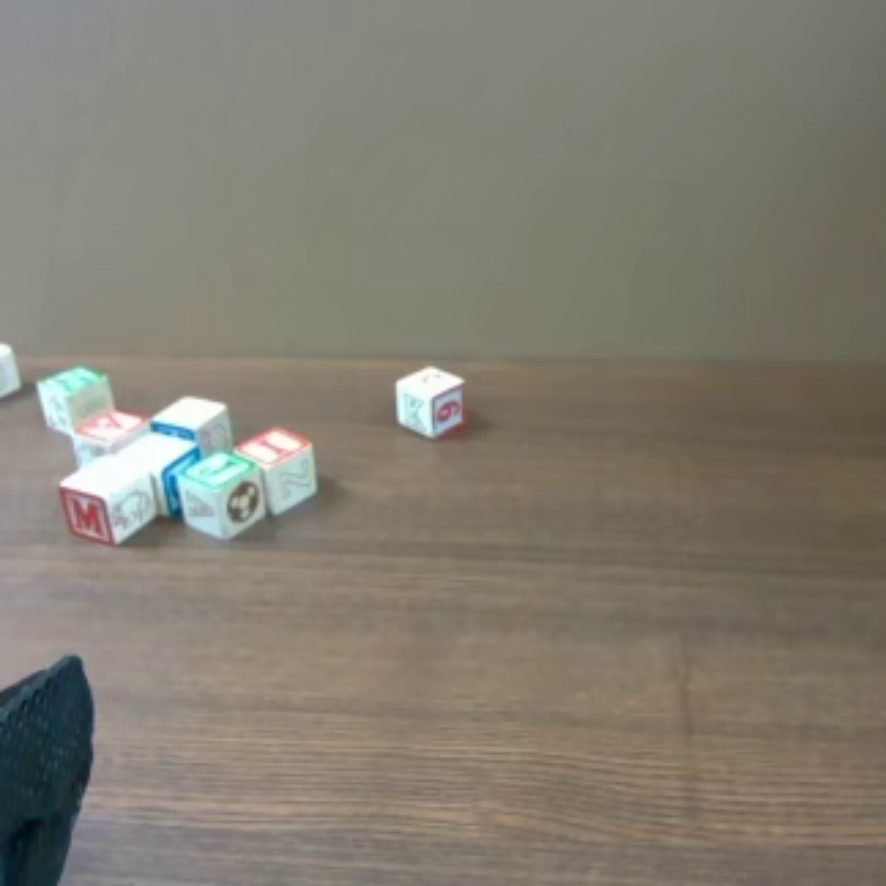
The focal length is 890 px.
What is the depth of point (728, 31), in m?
0.549
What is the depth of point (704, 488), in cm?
48.2
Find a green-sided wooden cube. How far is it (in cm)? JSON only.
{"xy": [220, 479], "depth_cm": 42.9}
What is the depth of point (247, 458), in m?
0.448
